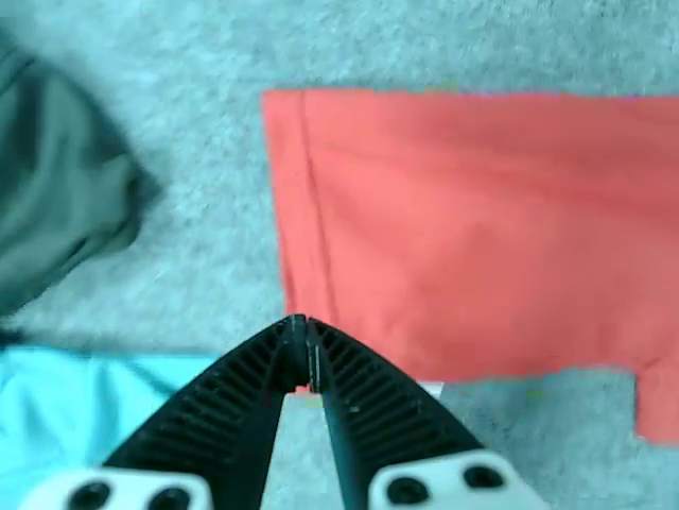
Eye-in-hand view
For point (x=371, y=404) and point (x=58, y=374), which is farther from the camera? The farther one is point (x=58, y=374).
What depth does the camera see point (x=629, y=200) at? Looks like 22.5 cm.
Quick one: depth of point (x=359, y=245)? Approximately 22.8 cm.
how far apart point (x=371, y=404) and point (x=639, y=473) Close to 25.5 cm.
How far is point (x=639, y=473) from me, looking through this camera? Estimated at 26.6 cm.
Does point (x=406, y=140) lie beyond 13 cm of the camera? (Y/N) Y.
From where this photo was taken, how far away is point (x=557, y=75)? I'd estimate 21.9 cm.
